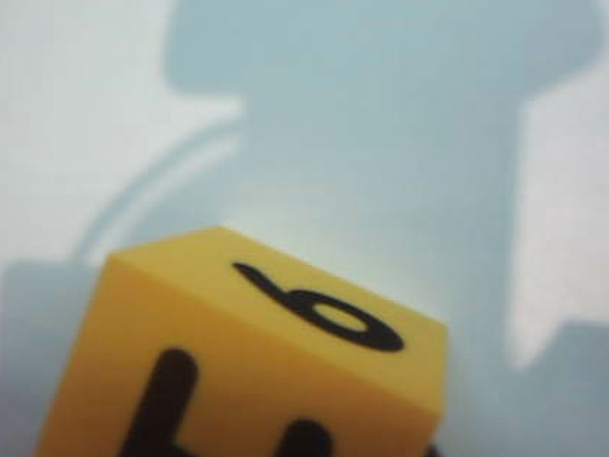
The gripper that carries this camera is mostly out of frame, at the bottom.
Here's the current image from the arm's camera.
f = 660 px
The H-topped yellow block sits 2.1 cm from the gripper's fingertips.
